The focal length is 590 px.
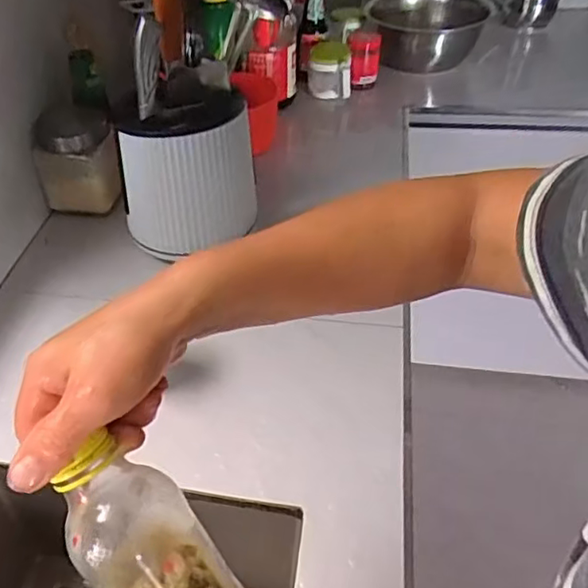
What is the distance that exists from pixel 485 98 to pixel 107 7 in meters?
0.98

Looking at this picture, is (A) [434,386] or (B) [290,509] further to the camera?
(A) [434,386]

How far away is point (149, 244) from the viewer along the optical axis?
0.82 metres

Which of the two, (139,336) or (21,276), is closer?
(139,336)

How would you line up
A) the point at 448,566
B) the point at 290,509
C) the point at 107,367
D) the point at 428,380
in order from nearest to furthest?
the point at 107,367, the point at 290,509, the point at 448,566, the point at 428,380

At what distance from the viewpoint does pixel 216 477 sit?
0.59 metres

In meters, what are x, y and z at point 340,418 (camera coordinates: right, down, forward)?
(0.049, 0.141, 0.665)

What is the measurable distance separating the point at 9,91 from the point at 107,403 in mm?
1369

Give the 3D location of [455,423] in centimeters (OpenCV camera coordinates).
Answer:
(39.6, 33.1, 153.3)

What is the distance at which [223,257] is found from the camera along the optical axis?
0.31 m

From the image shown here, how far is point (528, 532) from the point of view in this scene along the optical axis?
4.486 feet

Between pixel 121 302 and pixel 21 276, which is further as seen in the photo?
pixel 21 276

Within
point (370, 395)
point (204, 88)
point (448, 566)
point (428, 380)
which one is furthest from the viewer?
point (428, 380)

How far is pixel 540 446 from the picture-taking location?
4.869 feet

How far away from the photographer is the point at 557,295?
1.063ft

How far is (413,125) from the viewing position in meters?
1.28

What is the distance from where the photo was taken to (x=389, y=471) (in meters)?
0.62

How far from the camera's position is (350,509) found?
0.58m

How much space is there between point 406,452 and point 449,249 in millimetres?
321

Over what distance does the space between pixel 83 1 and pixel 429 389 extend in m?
1.22

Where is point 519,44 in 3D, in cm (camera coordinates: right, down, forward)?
(54.5, -60.7, 159.9)

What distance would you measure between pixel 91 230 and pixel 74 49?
0.864 ft

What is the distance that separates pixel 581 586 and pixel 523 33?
1.60 meters
